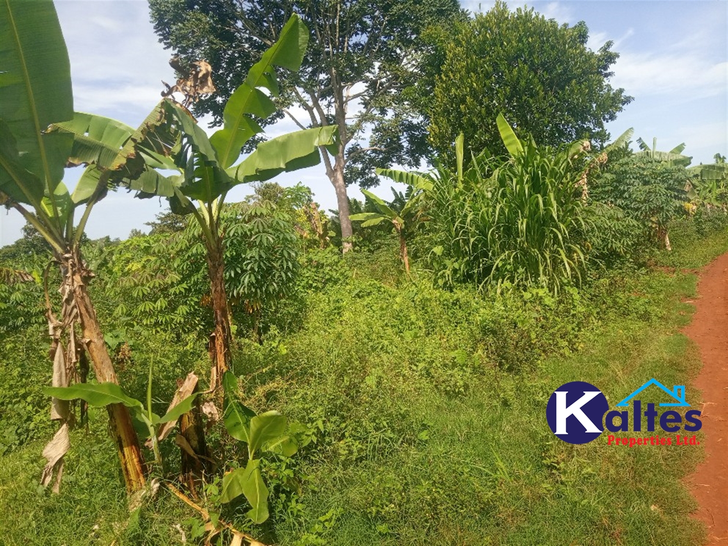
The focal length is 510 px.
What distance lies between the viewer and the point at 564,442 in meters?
3.74

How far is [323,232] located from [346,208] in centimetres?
179

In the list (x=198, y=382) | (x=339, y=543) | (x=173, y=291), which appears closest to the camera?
(x=339, y=543)

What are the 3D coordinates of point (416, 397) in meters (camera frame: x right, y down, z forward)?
(0.48, 1.14, 4.70)

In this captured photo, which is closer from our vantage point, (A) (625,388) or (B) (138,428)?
(B) (138,428)

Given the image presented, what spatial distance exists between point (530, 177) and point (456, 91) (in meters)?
5.53

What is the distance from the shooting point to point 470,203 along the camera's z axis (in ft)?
25.9

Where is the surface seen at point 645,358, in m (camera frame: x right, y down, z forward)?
(2.88, 0.88, 5.24)

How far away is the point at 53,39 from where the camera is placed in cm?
294

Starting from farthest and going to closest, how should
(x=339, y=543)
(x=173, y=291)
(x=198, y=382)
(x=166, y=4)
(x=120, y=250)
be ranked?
(x=166, y=4), (x=120, y=250), (x=173, y=291), (x=198, y=382), (x=339, y=543)

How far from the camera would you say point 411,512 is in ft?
10.4

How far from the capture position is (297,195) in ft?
26.3

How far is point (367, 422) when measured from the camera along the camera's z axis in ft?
12.8

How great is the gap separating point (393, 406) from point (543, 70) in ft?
34.6

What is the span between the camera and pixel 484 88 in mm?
11719

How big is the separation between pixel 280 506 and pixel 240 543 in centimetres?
43

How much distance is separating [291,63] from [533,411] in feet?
11.3

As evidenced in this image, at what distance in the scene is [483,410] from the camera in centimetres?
449

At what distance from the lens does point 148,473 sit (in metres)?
3.37

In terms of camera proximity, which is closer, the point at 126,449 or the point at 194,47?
the point at 126,449

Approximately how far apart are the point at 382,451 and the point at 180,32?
1379cm

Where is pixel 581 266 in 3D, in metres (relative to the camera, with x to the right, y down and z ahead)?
(3.18, -0.10, 7.50)

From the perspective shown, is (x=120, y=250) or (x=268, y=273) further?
(x=120, y=250)
